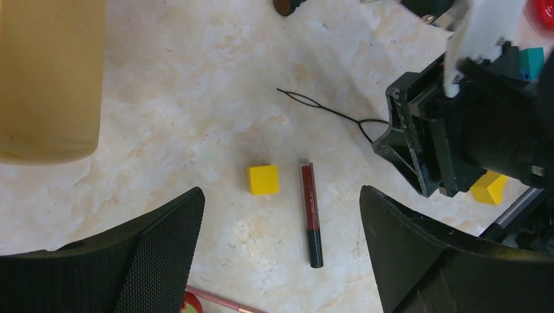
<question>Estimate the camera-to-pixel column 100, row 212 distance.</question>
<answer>It's 0.244 meters away.</answer>
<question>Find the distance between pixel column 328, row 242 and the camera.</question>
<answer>Pixel column 328, row 242 sits about 0.292 meters away.</answer>
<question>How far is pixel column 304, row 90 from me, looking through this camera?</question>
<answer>That's 0.287 meters.</answer>
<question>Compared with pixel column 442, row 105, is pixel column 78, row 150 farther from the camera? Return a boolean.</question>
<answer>false</answer>
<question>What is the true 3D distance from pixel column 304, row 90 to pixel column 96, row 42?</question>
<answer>0.185 meters or so.</answer>
